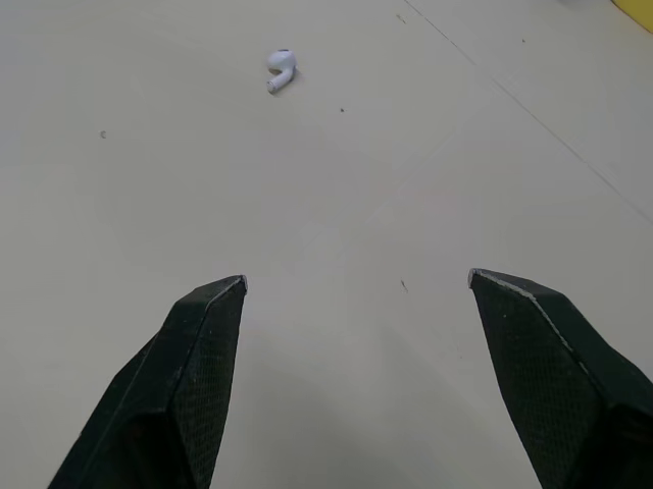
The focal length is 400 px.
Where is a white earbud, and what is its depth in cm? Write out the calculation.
Pixel: (282, 60)
Edges: (282, 50), (282, 87)
Span in pixels = 87 - 50 = 37 px
Physical span ≈ 2.1 cm
Distance = focal length * physical span / span in pixels = 400 * 2.1 / 37 = 22.7 cm
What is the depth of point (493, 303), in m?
0.090
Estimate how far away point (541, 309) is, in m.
0.072
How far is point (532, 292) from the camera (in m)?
0.077
